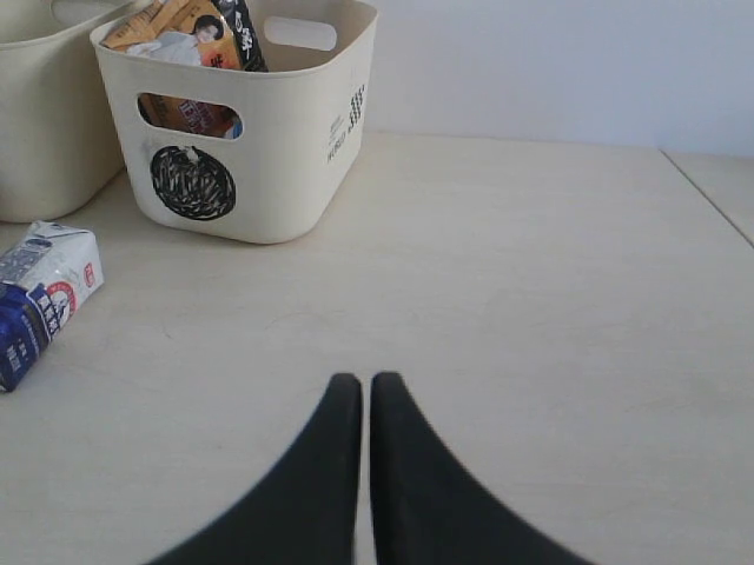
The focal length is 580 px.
How far would the fingers have to move in a straight line to touch the circle bin near column 276, row 175? Report lengths in millimetres. Just the number.

323

